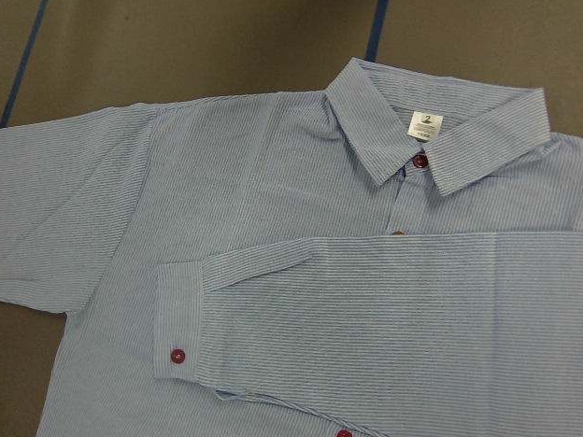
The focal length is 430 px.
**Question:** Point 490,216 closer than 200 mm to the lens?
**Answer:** Nope

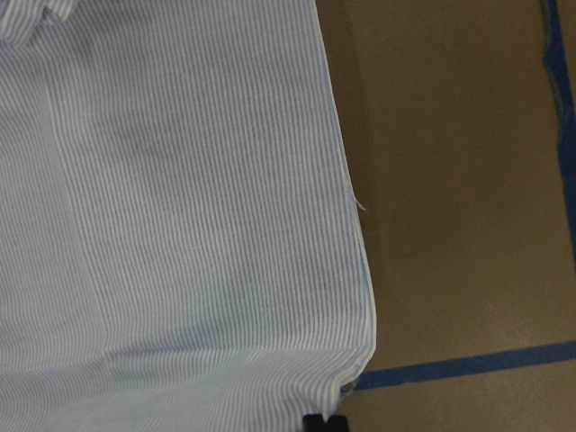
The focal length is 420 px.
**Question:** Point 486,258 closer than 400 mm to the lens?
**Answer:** Yep

